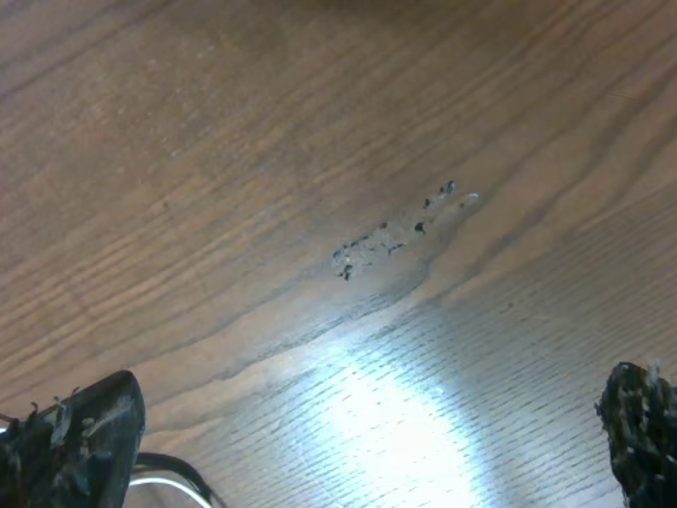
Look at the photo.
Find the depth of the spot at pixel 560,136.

21.7cm

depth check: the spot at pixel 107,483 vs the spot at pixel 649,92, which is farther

the spot at pixel 649,92

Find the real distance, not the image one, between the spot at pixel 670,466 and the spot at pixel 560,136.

18.2cm

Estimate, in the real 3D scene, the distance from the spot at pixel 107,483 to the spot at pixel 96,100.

19.6cm

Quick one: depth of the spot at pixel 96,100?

22.5cm

